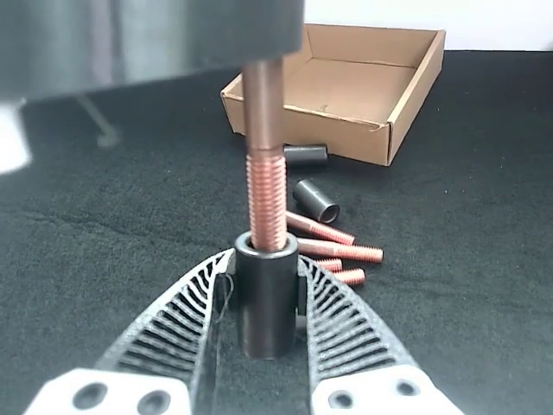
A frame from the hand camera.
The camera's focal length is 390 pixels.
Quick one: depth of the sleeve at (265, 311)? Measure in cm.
12.2cm
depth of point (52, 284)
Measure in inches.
11.4in
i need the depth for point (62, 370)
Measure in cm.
24.2cm
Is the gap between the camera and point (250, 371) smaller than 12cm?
no
